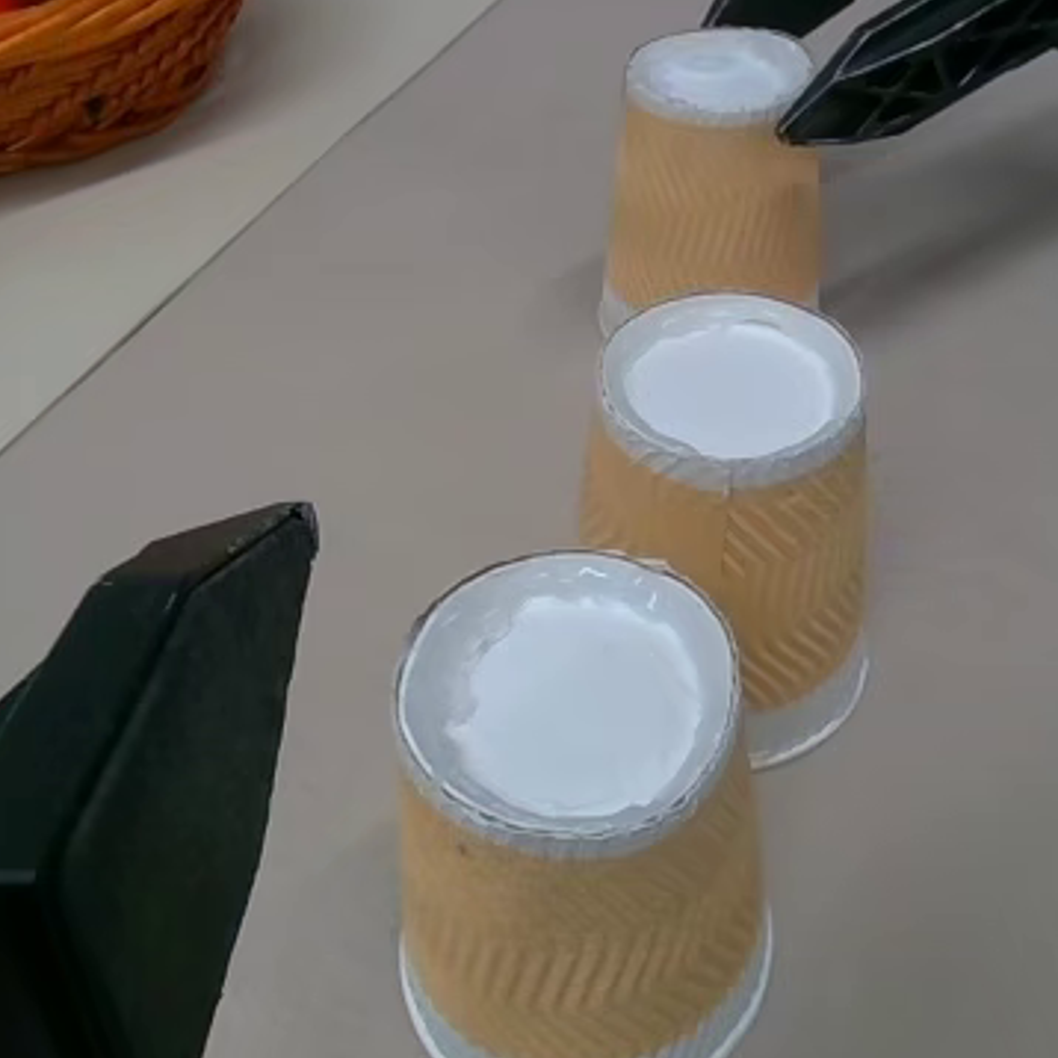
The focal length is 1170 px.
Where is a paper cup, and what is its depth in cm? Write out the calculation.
Position in the image: (586, 941)
Edge pixels: (403, 843), (754, 835)
Apparent size = sqrt((754 - 403)^2 + (843 - 835)^2) = 351 px
Actual size ≈ 5.2 cm
Depth = focal length * actual size / apparent size = 1170 * 5.2 / 351 = 17.3 cm
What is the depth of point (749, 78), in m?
0.298
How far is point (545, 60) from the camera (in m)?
0.485
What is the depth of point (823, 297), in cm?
36.1
